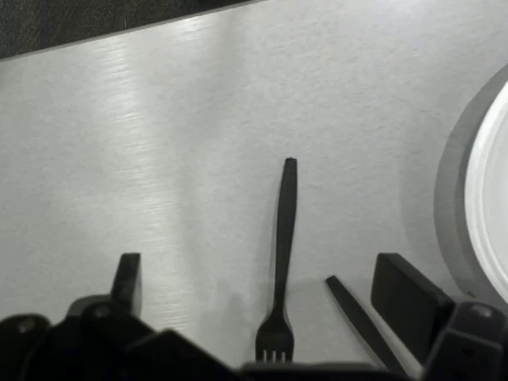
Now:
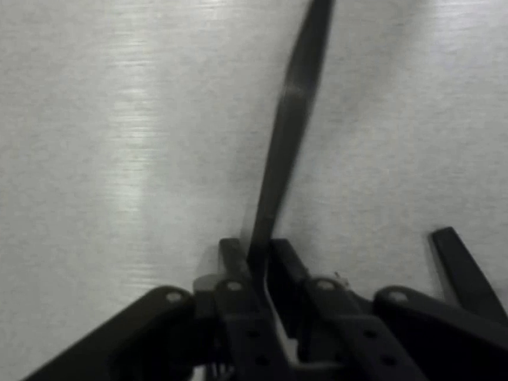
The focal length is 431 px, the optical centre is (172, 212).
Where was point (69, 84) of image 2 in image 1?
[118, 225]
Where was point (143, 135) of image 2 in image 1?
[163, 247]
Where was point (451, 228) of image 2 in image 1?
[334, 275]
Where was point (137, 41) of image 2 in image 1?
[152, 199]
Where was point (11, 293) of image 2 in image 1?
hidden
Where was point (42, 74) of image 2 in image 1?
[102, 221]
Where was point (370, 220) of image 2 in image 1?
[292, 277]
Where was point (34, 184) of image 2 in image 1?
[106, 281]
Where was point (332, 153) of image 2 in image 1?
[266, 245]
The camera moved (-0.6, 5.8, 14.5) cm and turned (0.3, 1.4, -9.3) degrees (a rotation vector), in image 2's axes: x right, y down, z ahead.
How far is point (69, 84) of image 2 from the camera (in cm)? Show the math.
In image 1: (118, 225)
Lens distortion: small
Without the rotation = (118, 225) rotated by (-0.3, -1.4, 9.3) degrees = (106, 218)
Shift in y = 218 - 84 = 134 px
Pixels from centre = 218 - 212 = 6 px
Depth = (focal length * move down - pixels from centre * move ahead) / shift = (431 * 5.8 - 6 * 14.5) / 134 = (2499.8 - 87) / 134 = 2412.8 / 134 = 18.0 cm
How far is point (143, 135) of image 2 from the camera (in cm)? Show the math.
In image 1: (163, 247)
Lens distortion: small
Without the rotation = (163, 247) rotated by (-0.3, -1.4, 9.3) degrees = (147, 247)
Shift in y = 247 - 135 = 112 px
Pixels from centre = 247 - 212 = 35 px
Depth = (focal length * move down - pixels from centre * move ahead) / shift = (431 * 5.8 - 35 * 14.5) / 112 = (2499.8 - 507.5) / 112 = 1992.3 / 112 = 17.8 cm
